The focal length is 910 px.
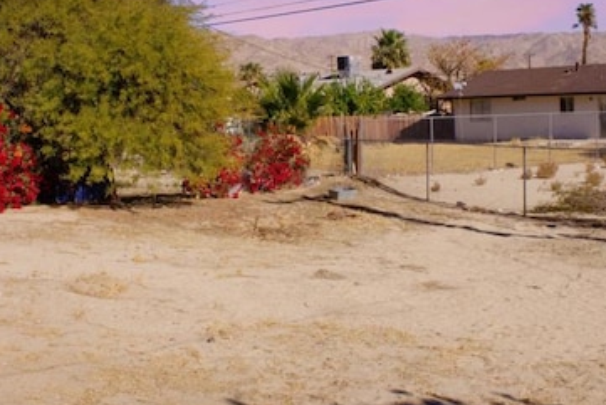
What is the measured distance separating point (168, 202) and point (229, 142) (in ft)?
7.06

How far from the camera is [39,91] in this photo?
21546 millimetres

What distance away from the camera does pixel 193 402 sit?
24.7 feet

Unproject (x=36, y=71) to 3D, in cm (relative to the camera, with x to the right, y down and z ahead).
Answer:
(-624, -307, 2132)

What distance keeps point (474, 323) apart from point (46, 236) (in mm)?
8754

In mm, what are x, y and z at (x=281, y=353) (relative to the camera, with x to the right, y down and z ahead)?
(-219, 1523, 9339)

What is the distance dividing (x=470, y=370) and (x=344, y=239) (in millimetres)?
9163

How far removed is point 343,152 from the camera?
1283 inches

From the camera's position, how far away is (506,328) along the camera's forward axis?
10863mm

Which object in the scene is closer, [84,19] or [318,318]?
[318,318]

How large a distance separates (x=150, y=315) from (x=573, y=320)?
17.0ft

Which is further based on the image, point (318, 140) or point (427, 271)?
point (318, 140)

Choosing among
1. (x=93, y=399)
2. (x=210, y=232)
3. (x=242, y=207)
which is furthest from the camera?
(x=242, y=207)

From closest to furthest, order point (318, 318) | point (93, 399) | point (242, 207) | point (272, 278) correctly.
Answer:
point (93, 399) → point (318, 318) → point (272, 278) → point (242, 207)

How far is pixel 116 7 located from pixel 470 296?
12.4 metres

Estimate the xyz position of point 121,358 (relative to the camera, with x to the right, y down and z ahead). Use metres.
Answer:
(-1.71, 1.47, 8.78)

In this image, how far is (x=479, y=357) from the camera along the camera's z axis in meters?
9.48

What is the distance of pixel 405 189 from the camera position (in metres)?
26.9

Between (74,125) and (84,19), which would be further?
(84,19)

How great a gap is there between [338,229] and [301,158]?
7.53m

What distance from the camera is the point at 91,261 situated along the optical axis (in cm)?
1416

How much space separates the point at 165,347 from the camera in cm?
939

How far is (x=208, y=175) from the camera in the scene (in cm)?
2171
